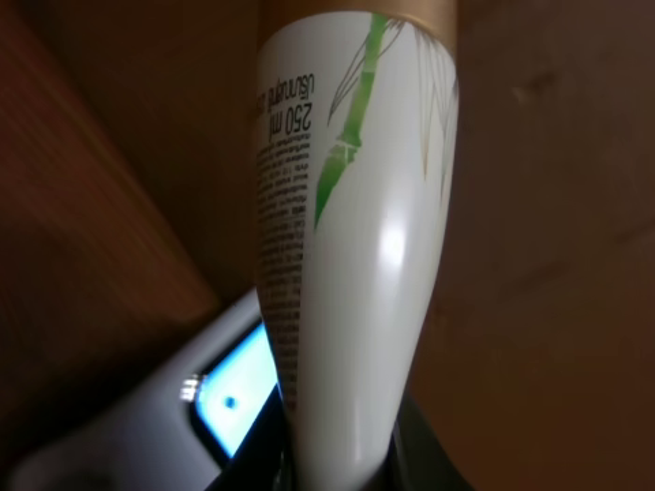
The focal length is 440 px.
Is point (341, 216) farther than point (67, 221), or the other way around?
point (67, 221)

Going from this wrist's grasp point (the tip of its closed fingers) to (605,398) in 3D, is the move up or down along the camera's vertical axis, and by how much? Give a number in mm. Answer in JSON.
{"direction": "down", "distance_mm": 60}

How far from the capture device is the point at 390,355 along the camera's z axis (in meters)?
0.07

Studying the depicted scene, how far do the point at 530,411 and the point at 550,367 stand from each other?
0.04 metres

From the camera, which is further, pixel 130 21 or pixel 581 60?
pixel 130 21

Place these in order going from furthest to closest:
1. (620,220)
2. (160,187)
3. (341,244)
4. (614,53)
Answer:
(160,187) > (620,220) > (614,53) > (341,244)

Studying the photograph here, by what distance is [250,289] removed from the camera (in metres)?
0.30

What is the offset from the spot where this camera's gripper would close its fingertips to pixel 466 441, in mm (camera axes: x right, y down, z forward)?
(92, 99, 204)

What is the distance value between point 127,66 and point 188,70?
0.130 ft

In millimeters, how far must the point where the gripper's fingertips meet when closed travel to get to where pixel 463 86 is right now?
189

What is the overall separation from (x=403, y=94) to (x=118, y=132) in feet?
0.84

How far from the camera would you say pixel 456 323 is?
27.2cm

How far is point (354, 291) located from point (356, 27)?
43 millimetres

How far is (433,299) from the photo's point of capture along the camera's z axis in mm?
270

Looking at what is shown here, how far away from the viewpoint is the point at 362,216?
0.228 feet

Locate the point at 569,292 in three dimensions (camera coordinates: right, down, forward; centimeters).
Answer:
(13.9, 2.7, 25.0)

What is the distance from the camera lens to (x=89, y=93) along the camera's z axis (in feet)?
0.90

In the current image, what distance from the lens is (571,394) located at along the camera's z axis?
0.885ft

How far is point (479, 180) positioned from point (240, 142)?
0.14m

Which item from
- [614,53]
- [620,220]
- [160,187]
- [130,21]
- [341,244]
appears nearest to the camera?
[341,244]

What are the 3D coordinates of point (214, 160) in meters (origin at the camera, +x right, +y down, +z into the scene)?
(-0.068, -0.052, 0.271)

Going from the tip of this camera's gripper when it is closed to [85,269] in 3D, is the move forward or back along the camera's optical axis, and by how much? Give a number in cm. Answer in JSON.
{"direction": "forward", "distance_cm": 12.8}

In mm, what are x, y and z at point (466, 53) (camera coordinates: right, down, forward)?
(70, -97, 221)

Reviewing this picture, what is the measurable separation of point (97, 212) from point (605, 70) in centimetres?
27.2

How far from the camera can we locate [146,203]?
0.924 feet

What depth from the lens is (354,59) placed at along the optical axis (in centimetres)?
7.1
